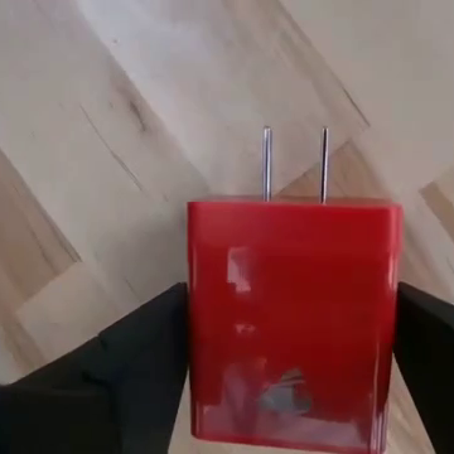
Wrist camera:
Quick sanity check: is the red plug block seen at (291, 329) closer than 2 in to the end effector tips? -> Yes
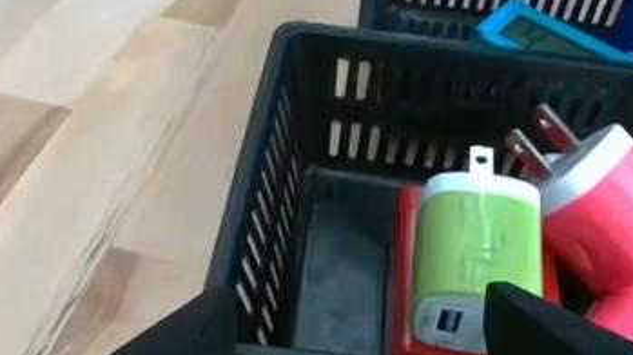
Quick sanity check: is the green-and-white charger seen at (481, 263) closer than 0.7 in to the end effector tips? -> No
